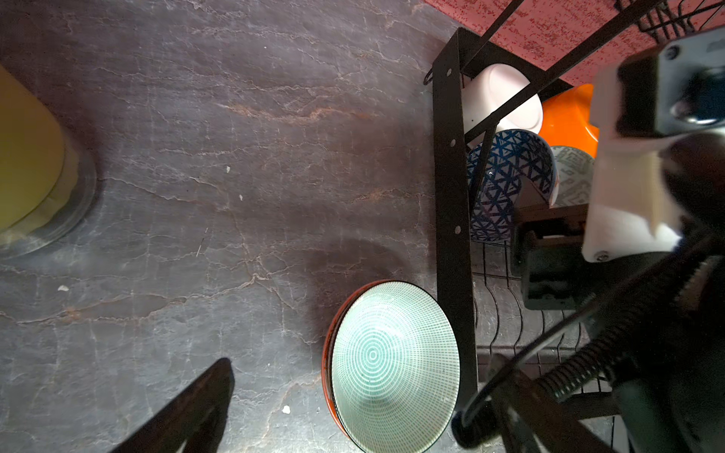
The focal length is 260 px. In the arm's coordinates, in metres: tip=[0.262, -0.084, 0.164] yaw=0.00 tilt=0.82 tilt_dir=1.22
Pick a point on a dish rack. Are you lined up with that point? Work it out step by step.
Dish rack: pixel (461, 276)
Where the gripper would land if lowered straight down: (297, 334)
Error right in the picture ≈ 0.138 m
Error up in the picture ≈ 0.047 m
Picture right, in the arm's axes = (cos(yaw), sin(yaw)) = (cos(0.00), sin(0.00)) = (1.000, 0.000)
Picture up, in the arm's axes = (-sin(yaw), cos(yaw)) = (0.000, 1.000)
Move = error right × picture right + error up × picture up = 0.138 × (1.000, 0.000) + 0.047 × (0.000, 1.000) = (0.138, 0.047) m
Goal = tip + move = (0.262, -0.084) + (0.138, 0.047) = (0.400, -0.037) m
Distance to move = √(0.138² + 0.047²) = 0.146 m
Lined up (within 0.02 m)? 0.146 ≥ 0.02, so no
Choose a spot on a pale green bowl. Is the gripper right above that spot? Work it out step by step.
Pale green bowl: pixel (396, 365)
Where the gripper would land if lowered straight down: (297, 334)
Error right in the picture ≈ 0.086 m
Error up in the picture ≈ -0.026 m
Picture right, in the arm's axes = (cos(yaw), sin(yaw)) = (cos(0.00), sin(0.00)) = (1.000, 0.000)
Picture up, in the arm's axes = (-sin(yaw), cos(yaw)) = (0.000, 1.000)
Move = error right × picture right + error up × picture up = 0.086 × (1.000, 0.000) + (-0.026) × (0.000, 1.000) = (0.086, -0.026) m
Goal = tip + move = (0.262, -0.084) + (0.086, -0.026) = (0.348, -0.110) m
Distance to move = √(0.086² + (-0.026)²) = 0.090 m
Lined up (within 0.02 m)? 0.090 ≥ 0.02, so no
